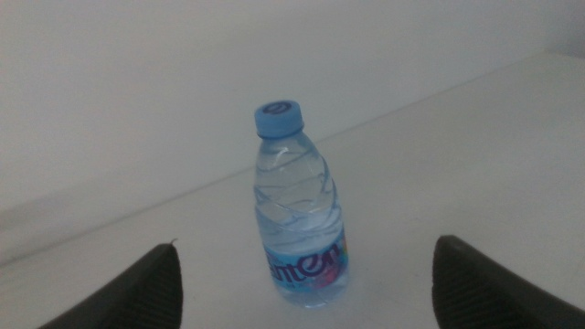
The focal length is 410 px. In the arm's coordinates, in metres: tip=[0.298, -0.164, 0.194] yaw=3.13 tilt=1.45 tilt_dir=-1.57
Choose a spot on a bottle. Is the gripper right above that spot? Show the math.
Bottle: at (297, 202)
Spot straight below the gripper: below the picture
Offset right in the picture: about -0.012 m
Offset up in the picture: about 0.140 m
Picture right, in the arm's axes = (cos(yaw), sin(yaw)) = (cos(3.13), sin(3.13)) = (-1.000, 0.012)
Picture up, in the arm's axes = (-sin(yaw), cos(yaw)) = (-0.012, -1.000)
Move = offset right * picture right + offset up * picture up = -0.012 * (-1.000, 0.012) + 0.140 * (-0.012, -1.000) = (0.010, -0.140) m
Goal = tip + move = (0.298, -0.164) + (0.010, -0.140) = (0.308, -0.304) m
Length of the move = sqrt(0.010^2 + (-0.140)^2) = 0.140 m
Lined up (within 0.02 m)? 0.140 >= 0.02, so no
